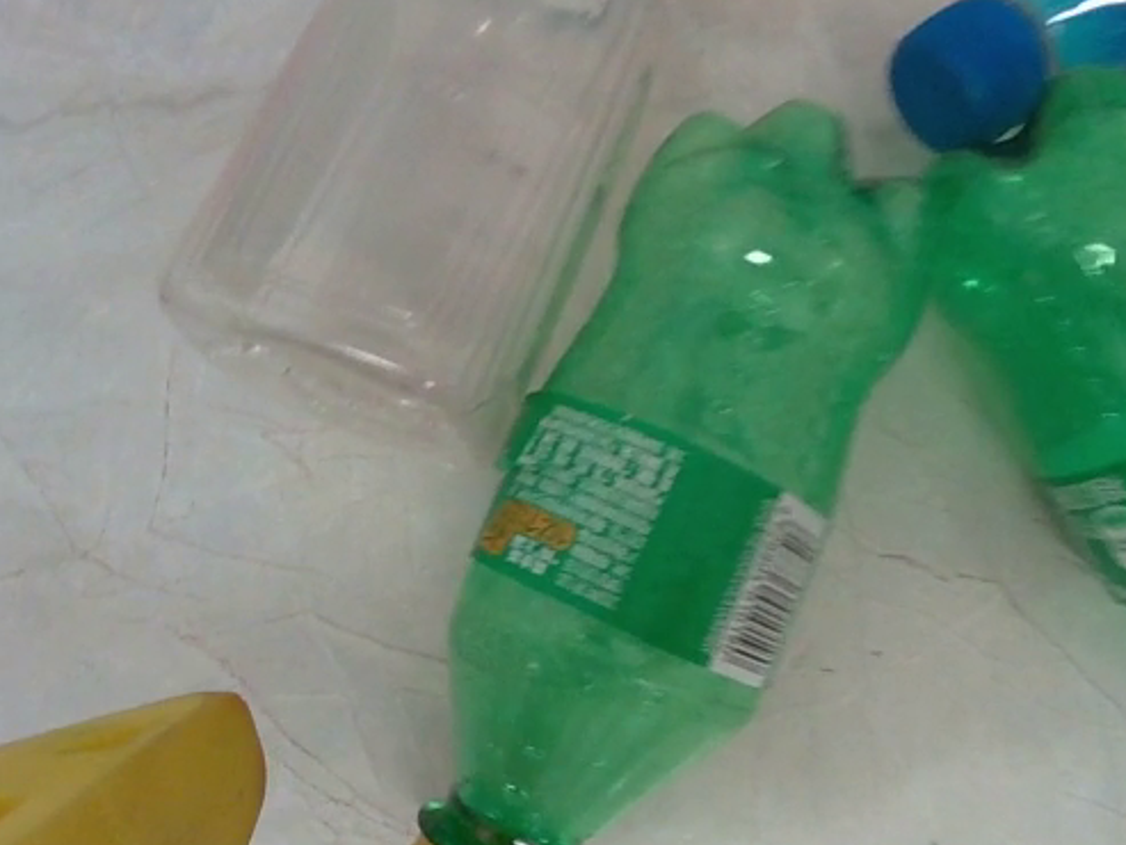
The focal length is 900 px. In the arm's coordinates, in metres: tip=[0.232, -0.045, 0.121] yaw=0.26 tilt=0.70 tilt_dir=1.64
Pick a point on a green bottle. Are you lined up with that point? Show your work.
Green bottle: at (668, 540)
Where the gripper would land, going straight down: (658, 699)
Gap right in the picture: about 0.001 m
Gap up in the picture: about 0.024 m
Picture right, in the arm's axes = (cos(yaw), sin(yaw)) = (cos(0.26), sin(0.26)) = (0.966, 0.257)
Picture up, in the arm's axes = (-sin(yaw), cos(yaw)) = (-0.257, 0.966)
Move = gap right * picture right + gap up * picture up = 0.001 * (0.966, 0.257) + 0.024 * (-0.257, 0.966) = (-0.005, 0.023) m
Target = tip + move = (0.232, -0.045) + (-0.005, 0.023) = (0.227, -0.022) m
Length of the move = sqrt((-0.005)^2 + 0.023^2) = 0.024 m
Lined up (within 0.02 m)? 0.024 >= 0.02, so no
